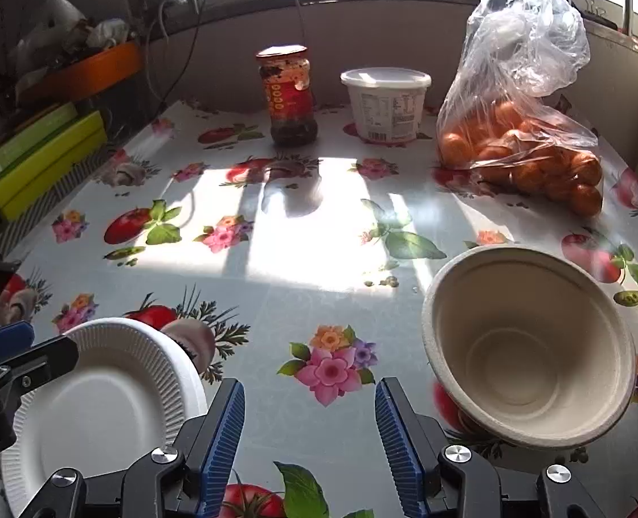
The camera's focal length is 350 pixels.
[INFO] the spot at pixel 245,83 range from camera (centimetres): 62.6
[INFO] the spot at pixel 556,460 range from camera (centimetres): 14.2
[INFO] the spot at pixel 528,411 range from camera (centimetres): 16.4
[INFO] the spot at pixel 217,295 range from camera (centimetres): 26.9
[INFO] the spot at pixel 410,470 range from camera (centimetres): 7.2
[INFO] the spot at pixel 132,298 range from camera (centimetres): 27.9
